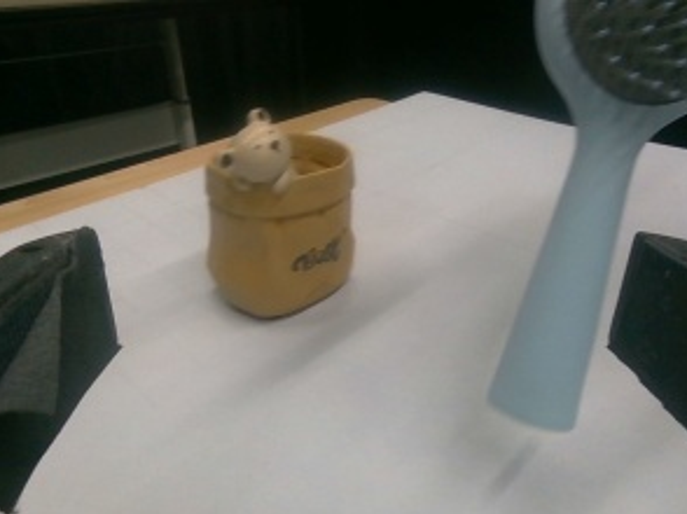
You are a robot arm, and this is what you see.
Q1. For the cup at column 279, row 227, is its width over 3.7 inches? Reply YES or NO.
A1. NO.

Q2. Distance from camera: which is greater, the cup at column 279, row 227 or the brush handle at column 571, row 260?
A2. cup

